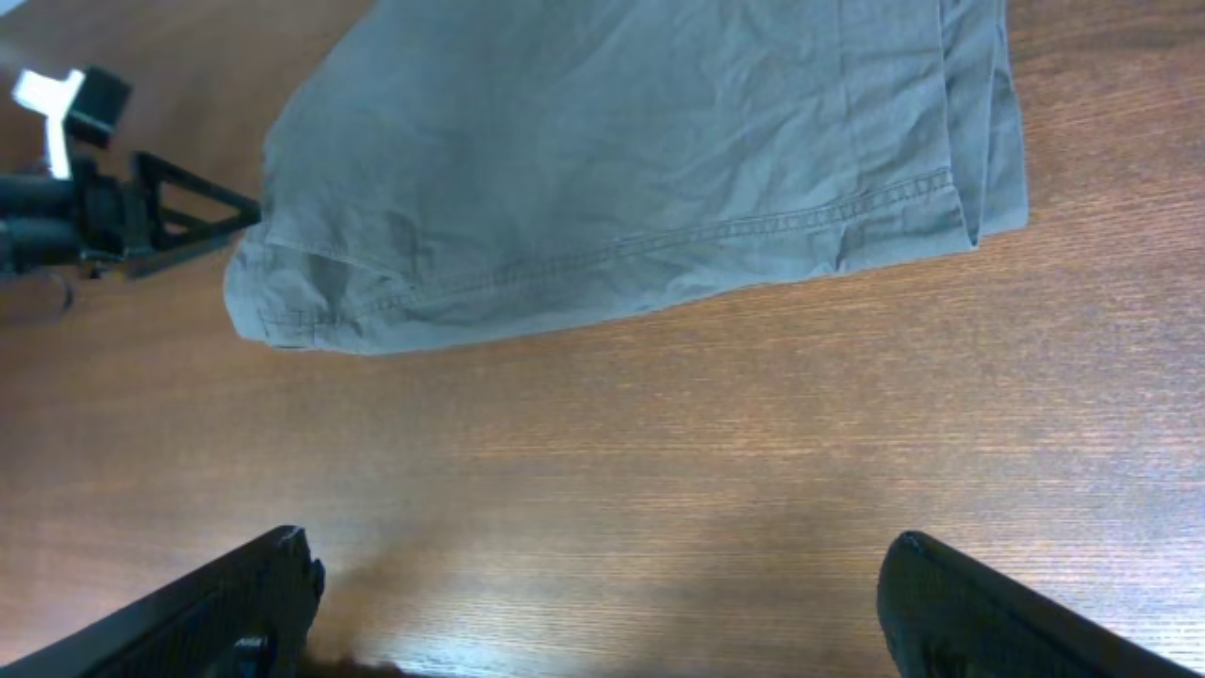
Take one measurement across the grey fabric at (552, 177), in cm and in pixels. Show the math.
Physical size: about 50.1 cm
Edges: (266, 177), (1023, 177)
Size in the image = 1023 - 266 = 757 px
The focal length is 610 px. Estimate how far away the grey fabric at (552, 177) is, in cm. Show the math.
Depth = focal length * physical size / size in the image = 610 * 50.1 / 757 = 40.4 cm
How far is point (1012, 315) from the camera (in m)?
0.296
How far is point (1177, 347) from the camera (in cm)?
26.8
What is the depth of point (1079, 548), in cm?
27.4
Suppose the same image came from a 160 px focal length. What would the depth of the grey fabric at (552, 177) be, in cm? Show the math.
Depth = focal length * physical size / size in the image = 160 * 50.1 / 757 = 10.6 cm
